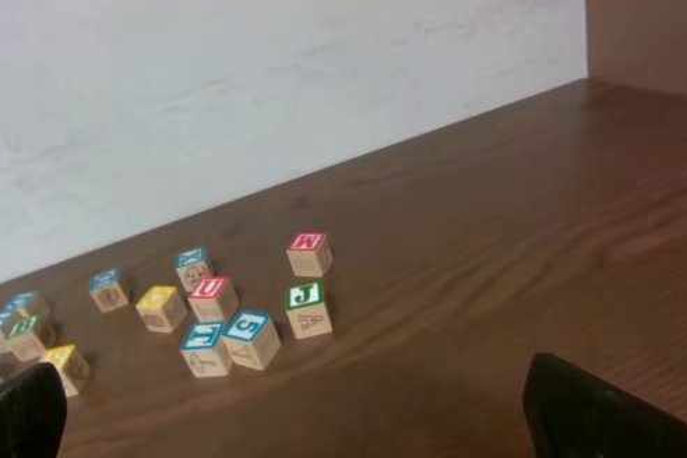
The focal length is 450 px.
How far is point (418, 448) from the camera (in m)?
0.254
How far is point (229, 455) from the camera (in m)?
0.286
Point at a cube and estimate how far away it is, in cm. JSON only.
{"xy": [307, 307], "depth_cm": 34.3}
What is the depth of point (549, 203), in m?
0.413
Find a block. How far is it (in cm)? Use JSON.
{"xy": [252, 338], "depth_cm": 32.8}
